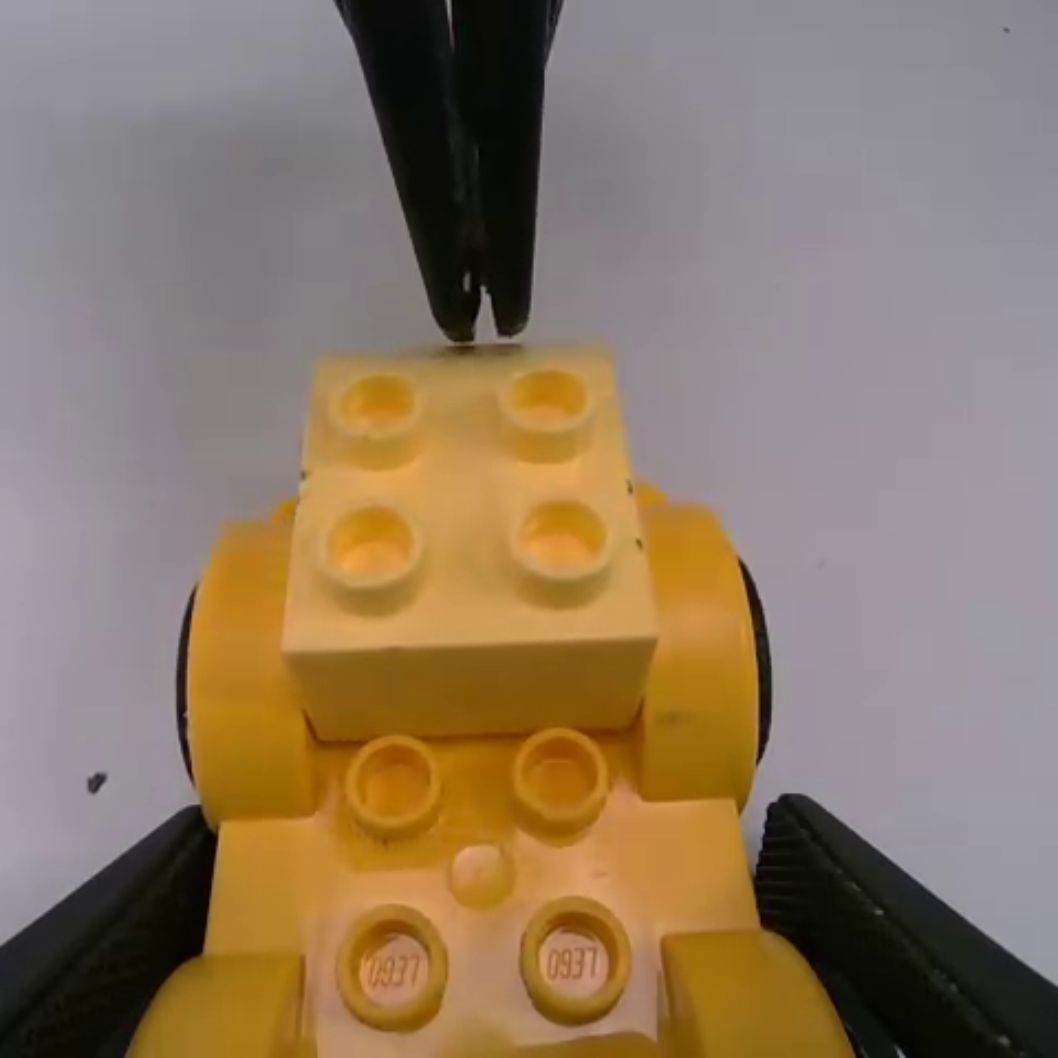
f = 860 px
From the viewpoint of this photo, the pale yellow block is 82 mm away.
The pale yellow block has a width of 33 mm.
